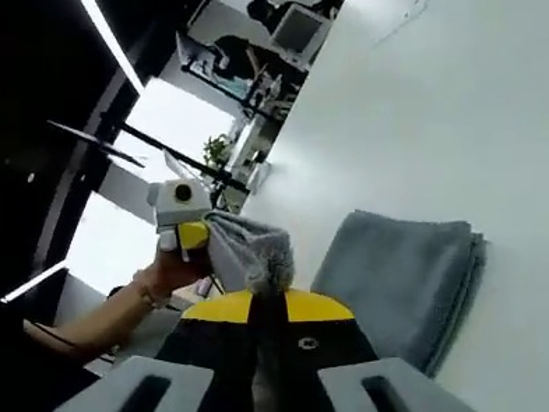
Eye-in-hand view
Input: So how far is point 221,27 from point 106,101?
[A] 1.14m
[B] 0.53m
[C] 2.46m
Output: C
Input: As seen in the photo, which lies farther from the camera: point 80,166 or point 204,91?
[A] point 80,166
[B] point 204,91
Output: B
Input: Check whether the distance from the camera to point 90,197 is below 2m.
[A] No
[B] Yes
Output: A
Input: Range to point 173,55?
[A] 4.74m
[B] 6.99m
Output: A
Input: What's the depth to point 87,224?
[A] 4.52m
[B] 2.90m
Output: A
Input: Which has the larger distance to the camera, point 106,101 or point 221,27?
[A] point 221,27
[B] point 106,101
Output: A
Input: Distance between point 90,197 and point 204,91 please
[A] 2.83m
[B] 1.58m
Output: A
